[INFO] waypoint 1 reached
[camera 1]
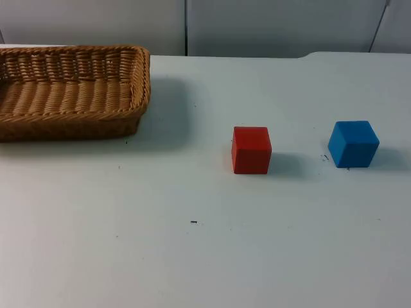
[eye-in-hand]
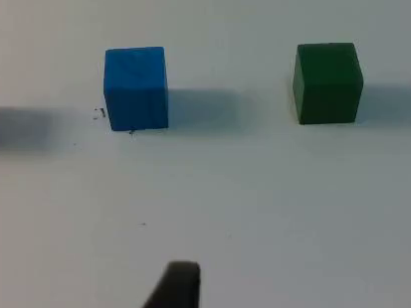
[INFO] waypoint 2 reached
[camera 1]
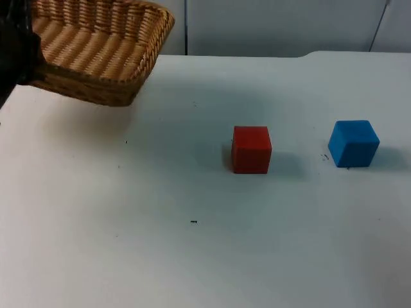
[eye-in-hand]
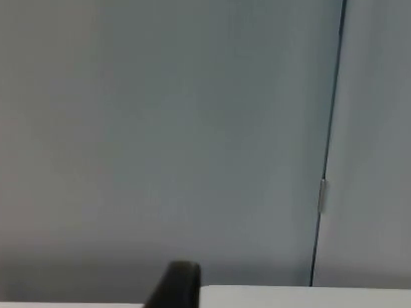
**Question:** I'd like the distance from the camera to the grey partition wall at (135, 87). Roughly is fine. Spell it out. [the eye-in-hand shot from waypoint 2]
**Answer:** Six hundred seven millimetres.

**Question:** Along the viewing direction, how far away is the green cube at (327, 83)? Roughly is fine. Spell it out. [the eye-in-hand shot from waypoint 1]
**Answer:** Four hundred eighty-four millimetres.

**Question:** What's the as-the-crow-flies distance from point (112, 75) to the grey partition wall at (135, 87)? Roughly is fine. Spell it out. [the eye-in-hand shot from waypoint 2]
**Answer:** Twenty-six millimetres.

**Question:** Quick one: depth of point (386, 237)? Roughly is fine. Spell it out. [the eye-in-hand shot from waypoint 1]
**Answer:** Four hundred fifty millimetres.

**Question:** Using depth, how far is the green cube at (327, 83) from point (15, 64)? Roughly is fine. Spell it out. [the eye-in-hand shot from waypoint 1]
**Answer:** Two hundred ninety-seven millimetres.

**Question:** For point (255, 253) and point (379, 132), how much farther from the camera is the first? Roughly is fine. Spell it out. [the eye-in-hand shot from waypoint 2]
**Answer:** One hundred seven millimetres.

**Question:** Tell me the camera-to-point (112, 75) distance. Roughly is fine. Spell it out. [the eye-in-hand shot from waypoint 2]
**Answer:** Six hundred one millimetres.

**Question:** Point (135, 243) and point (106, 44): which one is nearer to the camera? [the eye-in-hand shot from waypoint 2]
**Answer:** Point (106, 44).

